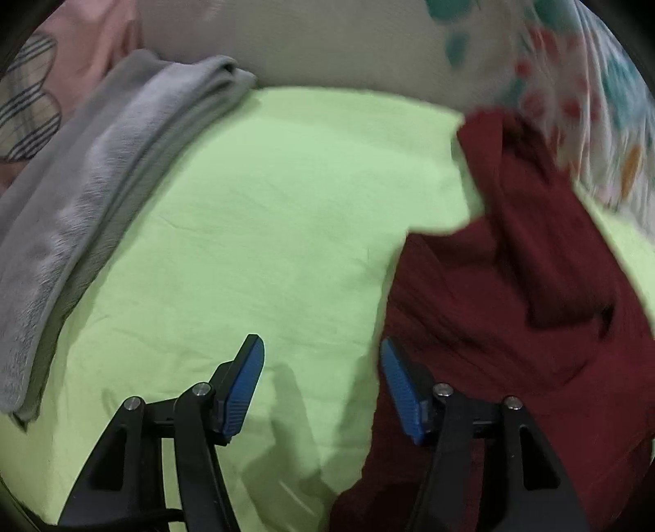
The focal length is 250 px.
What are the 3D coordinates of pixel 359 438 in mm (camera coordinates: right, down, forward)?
(21, 91, 117)

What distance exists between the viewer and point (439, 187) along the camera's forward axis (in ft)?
0.69

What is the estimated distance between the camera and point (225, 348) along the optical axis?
14.1cm

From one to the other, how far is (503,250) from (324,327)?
5.66 inches

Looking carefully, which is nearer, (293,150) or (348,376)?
(348,376)

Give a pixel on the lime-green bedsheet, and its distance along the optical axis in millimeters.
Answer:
(266, 213), 190 millimeters

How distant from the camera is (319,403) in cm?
12.7

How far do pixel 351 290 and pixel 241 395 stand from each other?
0.10 metres

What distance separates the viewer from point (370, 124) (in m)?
0.24

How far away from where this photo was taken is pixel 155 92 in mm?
199

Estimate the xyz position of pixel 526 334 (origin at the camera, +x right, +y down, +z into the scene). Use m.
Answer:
(0.142, 0.042, 0.129)

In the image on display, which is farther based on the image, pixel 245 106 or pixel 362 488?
pixel 245 106

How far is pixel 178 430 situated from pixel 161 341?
109 millimetres

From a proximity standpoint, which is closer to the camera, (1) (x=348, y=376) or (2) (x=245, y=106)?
(1) (x=348, y=376)

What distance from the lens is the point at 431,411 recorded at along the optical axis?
0.220ft

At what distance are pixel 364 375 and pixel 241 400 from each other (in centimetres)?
7.8

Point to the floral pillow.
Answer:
(594,102)

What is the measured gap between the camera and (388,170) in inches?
8.44

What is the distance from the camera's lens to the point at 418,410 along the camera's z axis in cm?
6.8
